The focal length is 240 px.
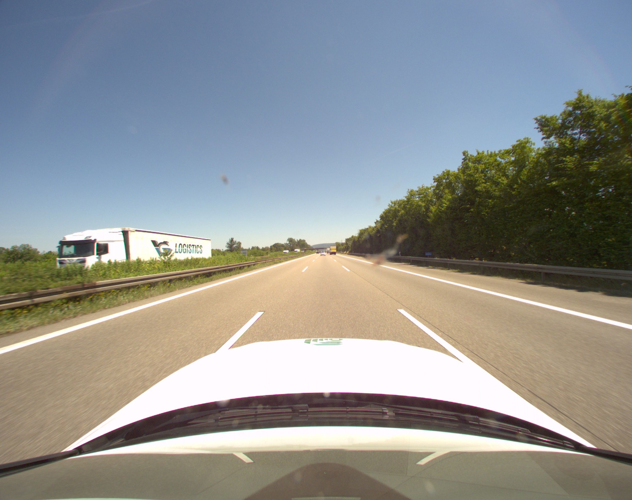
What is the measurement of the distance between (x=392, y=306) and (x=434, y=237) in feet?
76.0

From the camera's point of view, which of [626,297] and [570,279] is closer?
[626,297]

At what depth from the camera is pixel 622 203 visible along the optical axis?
9.81 m

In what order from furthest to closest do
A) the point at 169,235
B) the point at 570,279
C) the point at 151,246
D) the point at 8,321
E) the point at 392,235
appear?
the point at 392,235, the point at 169,235, the point at 151,246, the point at 570,279, the point at 8,321

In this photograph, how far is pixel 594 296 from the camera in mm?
7156

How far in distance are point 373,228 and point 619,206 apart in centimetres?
4926

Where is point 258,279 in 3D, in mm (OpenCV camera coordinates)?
(-3420, 1707, 13151)

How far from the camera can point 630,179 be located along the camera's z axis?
31.4 ft

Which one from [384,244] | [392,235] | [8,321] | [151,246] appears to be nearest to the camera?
[8,321]

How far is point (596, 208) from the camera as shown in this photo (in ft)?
35.5

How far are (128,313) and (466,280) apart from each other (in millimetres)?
13140

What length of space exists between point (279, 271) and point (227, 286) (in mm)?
7947

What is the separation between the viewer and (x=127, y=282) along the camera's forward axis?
813 centimetres

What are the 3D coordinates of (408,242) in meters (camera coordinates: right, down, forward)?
(12.74, -0.86, 34.30)

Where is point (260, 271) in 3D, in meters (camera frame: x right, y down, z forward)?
(-4.79, 1.78, 18.90)

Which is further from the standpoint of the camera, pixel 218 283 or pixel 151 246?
pixel 151 246

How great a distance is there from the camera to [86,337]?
4447 mm

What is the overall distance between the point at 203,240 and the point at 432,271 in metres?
26.8

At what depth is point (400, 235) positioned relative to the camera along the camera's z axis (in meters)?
37.0

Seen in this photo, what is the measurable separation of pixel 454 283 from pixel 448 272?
16.2 ft

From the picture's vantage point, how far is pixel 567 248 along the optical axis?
473 inches

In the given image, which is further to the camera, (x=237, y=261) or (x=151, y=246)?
(x=151, y=246)

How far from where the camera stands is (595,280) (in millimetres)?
10156
